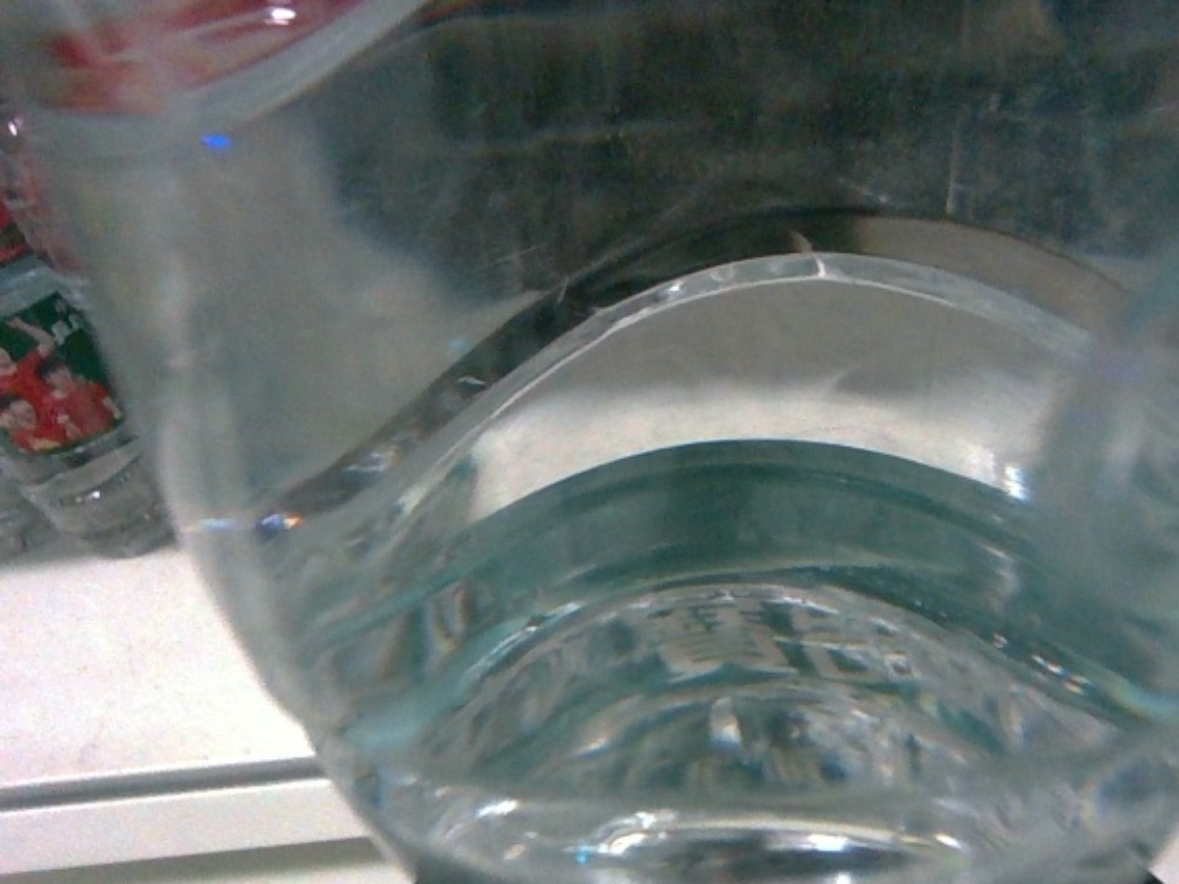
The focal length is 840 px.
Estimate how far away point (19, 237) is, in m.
0.261
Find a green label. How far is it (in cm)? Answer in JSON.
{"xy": [42, 382], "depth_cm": 28.8}
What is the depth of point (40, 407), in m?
0.293
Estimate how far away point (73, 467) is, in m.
0.310
